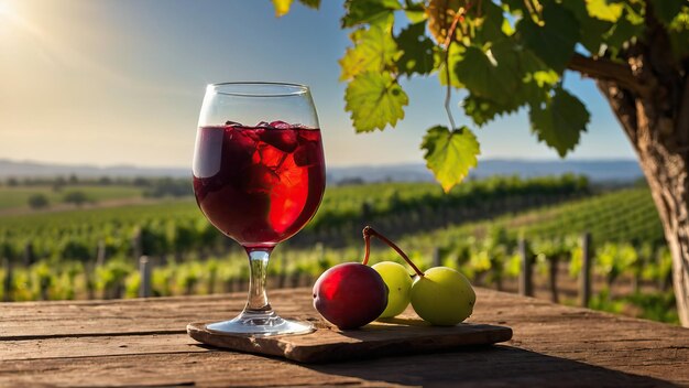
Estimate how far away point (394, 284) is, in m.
0.787
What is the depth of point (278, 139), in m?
0.716
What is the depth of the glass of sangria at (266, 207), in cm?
72.9
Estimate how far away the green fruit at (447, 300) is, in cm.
74.8
